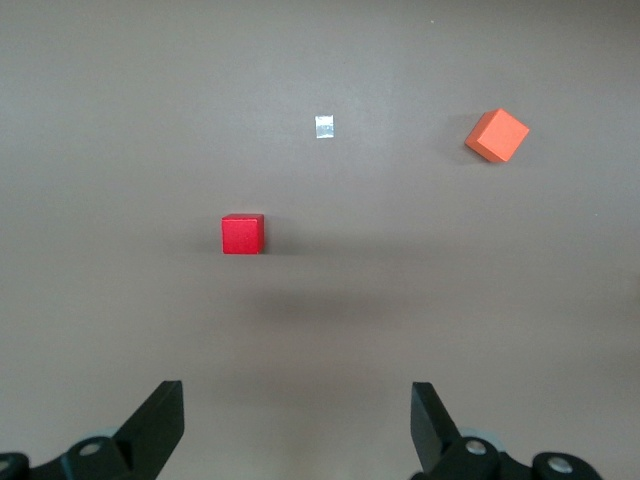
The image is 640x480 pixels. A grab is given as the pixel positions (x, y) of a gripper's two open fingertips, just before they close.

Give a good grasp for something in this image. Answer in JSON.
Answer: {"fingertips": [[492, 168], [493, 104]]}

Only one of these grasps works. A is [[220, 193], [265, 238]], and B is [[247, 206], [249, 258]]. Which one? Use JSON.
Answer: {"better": "B", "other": "slips"}

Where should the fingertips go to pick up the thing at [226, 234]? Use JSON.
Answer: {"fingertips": [[220, 232], [269, 232]]}

